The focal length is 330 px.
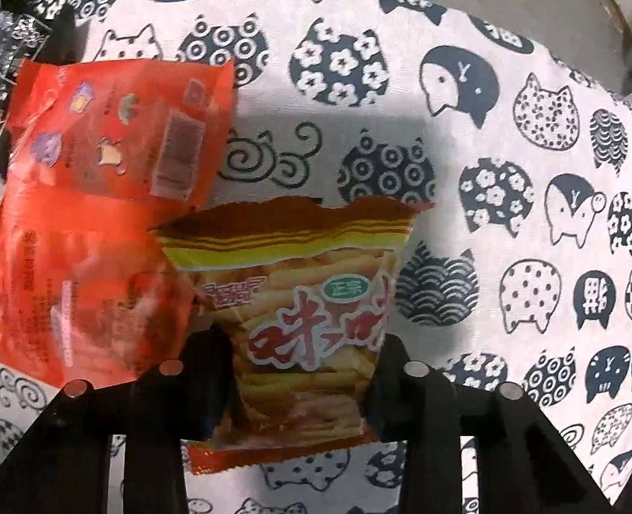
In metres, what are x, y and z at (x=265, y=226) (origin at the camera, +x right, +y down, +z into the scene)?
(-0.013, -0.008, 0.083)

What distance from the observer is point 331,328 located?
0.08 metres

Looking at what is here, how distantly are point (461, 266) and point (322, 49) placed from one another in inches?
4.28

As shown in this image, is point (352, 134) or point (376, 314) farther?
point (352, 134)

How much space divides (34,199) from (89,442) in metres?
0.08

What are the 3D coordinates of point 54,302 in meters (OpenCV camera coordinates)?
(-0.096, 0.020, 0.092)

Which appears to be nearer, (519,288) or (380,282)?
(380,282)

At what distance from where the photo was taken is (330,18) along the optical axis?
0.11 m

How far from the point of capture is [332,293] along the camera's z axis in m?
0.08

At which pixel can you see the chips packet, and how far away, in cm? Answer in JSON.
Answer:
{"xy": [302, 307], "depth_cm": 8.2}

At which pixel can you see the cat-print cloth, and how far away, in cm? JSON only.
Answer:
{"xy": [546, 148], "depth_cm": 12.4}

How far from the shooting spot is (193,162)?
109 millimetres

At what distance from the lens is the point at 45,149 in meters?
0.08

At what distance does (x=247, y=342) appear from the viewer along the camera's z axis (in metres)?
0.08

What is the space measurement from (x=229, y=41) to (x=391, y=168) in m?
0.09

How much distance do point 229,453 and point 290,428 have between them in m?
0.02

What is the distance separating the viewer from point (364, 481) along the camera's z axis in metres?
0.13

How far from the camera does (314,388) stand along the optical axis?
84 millimetres

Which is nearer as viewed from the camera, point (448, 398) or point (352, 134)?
point (448, 398)
